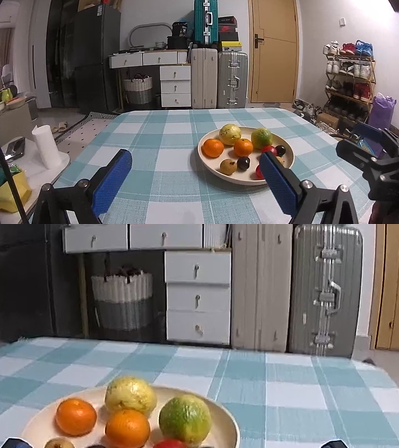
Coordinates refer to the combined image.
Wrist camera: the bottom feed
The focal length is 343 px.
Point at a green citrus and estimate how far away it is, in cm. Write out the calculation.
Location: (185, 420)
Edge pixels: (162, 408), (209, 430)
Apparent size = √((209 - 162)² + (430 - 408)²) = 52 px
Real size ≈ 4.7 cm
Distance = focal length · real size / apparent size = 343 · 4.7 / 52 = 31.0 cm
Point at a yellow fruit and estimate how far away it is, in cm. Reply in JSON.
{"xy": [130, 394], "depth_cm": 33.3}
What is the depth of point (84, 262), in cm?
201.0
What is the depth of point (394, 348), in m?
1.933
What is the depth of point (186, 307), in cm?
177.8
